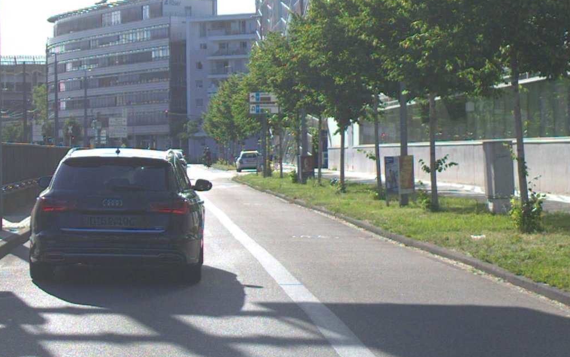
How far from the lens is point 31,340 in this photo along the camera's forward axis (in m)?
14.5

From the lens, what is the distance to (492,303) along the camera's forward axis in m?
18.7

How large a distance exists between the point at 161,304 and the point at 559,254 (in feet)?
25.4

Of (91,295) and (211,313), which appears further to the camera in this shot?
(91,295)

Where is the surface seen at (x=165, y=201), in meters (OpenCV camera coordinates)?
(-1.20, 0.23, 19.25)

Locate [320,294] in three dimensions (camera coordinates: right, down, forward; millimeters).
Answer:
(359, 1153, 19438)

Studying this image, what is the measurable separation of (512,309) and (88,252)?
431 cm

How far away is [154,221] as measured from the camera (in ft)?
63.3

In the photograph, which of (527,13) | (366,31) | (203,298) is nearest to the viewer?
(203,298)

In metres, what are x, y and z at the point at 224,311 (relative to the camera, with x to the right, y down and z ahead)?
(-0.54, 1.18, 17.33)

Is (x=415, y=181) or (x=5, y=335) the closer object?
(x=5, y=335)

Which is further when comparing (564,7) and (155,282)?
(564,7)

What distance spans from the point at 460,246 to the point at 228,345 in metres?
13.5

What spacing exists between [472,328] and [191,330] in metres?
2.36

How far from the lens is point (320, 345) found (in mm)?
14531

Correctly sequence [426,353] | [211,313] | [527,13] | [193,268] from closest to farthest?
[426,353]
[211,313]
[193,268]
[527,13]

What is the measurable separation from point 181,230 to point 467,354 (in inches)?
228

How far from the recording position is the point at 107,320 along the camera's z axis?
16155 millimetres

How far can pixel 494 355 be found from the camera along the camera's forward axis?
14130mm

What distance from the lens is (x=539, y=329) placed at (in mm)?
16152

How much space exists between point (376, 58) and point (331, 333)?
33995mm

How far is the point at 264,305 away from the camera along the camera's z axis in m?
18.0

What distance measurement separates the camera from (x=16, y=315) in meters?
16.5
